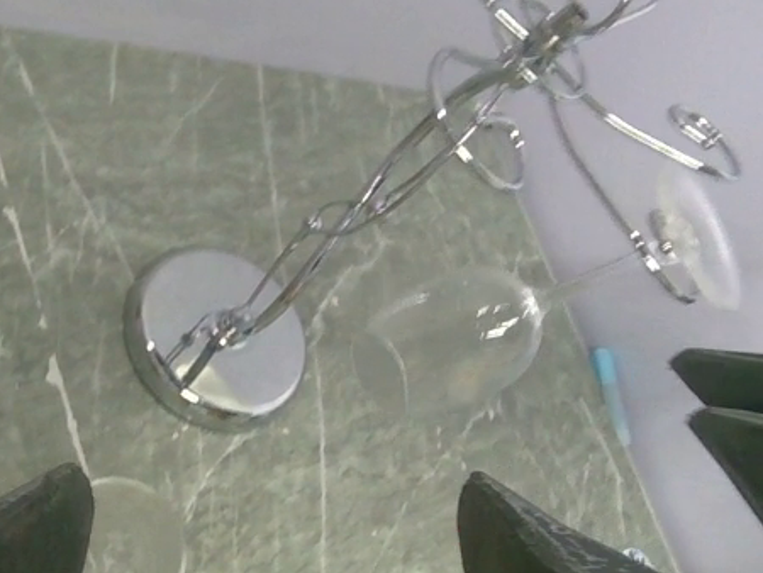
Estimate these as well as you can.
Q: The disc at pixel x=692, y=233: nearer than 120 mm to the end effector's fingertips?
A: Nope.
